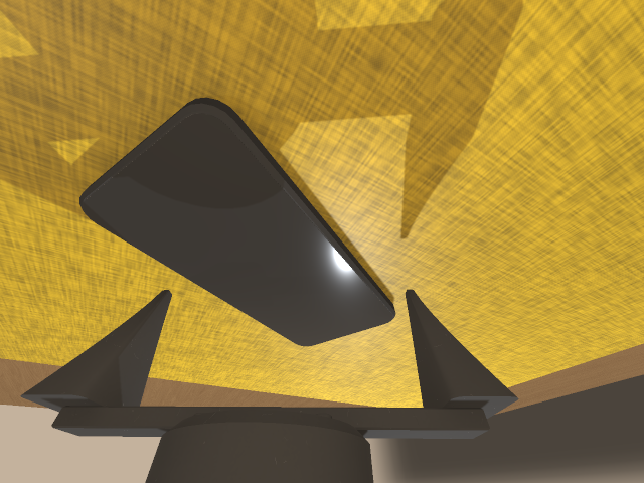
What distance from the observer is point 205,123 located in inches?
3.05

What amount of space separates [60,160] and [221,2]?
7.7 cm

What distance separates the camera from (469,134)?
0.298ft

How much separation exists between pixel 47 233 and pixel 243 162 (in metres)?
0.100

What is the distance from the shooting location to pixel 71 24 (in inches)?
2.66

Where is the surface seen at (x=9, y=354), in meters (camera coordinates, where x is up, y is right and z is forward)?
(-0.083, -0.228, 0.198)

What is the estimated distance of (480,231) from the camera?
0.406ft

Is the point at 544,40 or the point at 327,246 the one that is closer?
the point at 544,40

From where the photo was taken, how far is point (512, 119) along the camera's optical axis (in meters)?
0.088

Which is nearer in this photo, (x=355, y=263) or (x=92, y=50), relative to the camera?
(x=92, y=50)

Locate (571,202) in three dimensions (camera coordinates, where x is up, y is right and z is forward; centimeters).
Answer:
(1.6, 10.4, 11.3)

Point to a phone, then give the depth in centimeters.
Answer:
(235, 226), 10.6 centimeters

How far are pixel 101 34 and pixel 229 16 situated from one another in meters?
0.034

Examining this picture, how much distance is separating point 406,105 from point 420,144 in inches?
0.59

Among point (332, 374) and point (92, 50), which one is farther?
point (332, 374)

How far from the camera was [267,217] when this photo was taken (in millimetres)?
103

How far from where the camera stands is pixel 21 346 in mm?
190

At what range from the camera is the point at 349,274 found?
0.425 feet
